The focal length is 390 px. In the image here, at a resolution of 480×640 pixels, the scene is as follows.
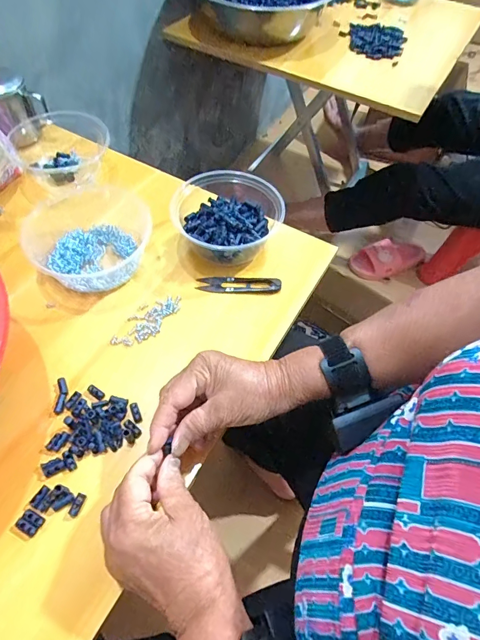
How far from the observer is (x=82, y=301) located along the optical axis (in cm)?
46.3

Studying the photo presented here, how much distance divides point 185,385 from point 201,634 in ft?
0.552

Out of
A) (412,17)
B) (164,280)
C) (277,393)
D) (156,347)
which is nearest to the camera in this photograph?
(277,393)

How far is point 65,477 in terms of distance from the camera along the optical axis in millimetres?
355

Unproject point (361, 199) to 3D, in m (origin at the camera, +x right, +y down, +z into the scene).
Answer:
(0.306, -0.304, 0.985)

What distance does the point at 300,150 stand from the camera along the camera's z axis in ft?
4.526

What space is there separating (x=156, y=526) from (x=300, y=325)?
77.3cm

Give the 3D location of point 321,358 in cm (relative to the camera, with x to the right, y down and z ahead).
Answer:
(7.0, 3.3, 33.4)

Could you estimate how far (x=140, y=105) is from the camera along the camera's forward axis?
0.925 metres

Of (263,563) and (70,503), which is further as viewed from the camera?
(263,563)

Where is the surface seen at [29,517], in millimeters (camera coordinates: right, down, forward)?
(-180, 169, 334)

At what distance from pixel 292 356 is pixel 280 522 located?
590 mm

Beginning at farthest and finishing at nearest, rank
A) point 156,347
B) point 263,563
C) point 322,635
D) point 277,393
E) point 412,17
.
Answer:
point 412,17 > point 263,563 > point 156,347 > point 277,393 > point 322,635

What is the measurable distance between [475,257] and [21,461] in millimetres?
1119

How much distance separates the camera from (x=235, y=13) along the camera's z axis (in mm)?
742

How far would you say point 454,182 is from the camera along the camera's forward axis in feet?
2.865

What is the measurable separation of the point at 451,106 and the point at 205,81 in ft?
2.139

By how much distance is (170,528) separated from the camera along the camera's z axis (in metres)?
0.278

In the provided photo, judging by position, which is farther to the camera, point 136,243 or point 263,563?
point 263,563

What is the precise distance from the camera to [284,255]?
488mm

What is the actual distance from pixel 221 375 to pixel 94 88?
0.818 m

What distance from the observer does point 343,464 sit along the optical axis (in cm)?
32.8

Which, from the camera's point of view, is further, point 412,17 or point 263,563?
point 412,17
